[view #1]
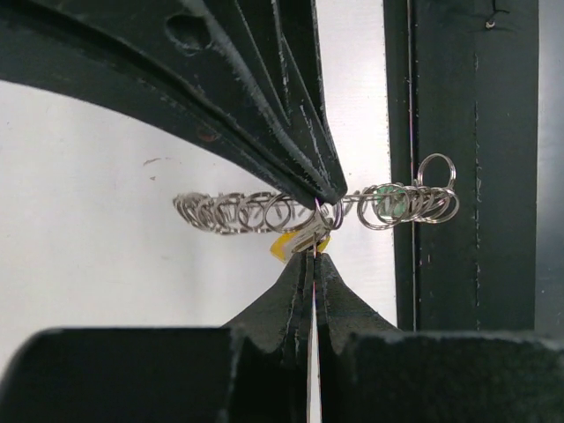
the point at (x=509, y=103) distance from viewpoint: 369 mm
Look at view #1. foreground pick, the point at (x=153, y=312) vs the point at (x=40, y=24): The point at (x=40, y=24)
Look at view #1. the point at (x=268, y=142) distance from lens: 112 mm
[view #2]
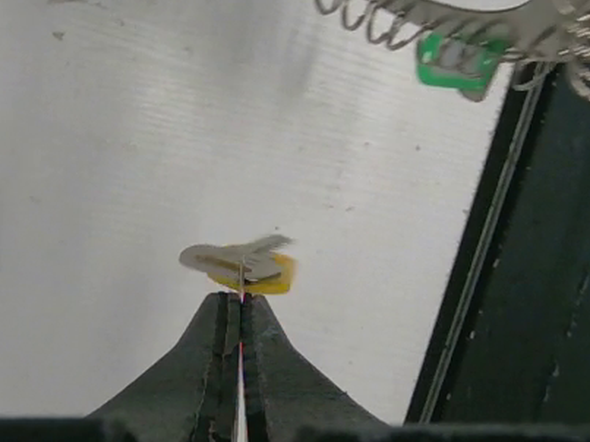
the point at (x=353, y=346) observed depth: 360 mm
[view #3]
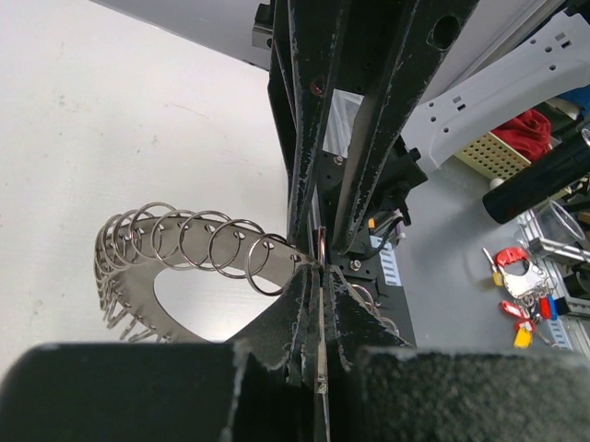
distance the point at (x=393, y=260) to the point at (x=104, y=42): 456 mm
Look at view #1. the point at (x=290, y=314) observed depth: 86 mm
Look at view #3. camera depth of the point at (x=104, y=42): 497 mm
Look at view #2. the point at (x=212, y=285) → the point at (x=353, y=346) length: 88 mm
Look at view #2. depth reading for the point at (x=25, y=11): 283 mm
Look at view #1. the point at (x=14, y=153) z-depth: 379 mm
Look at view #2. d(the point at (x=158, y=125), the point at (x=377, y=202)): 123 mm
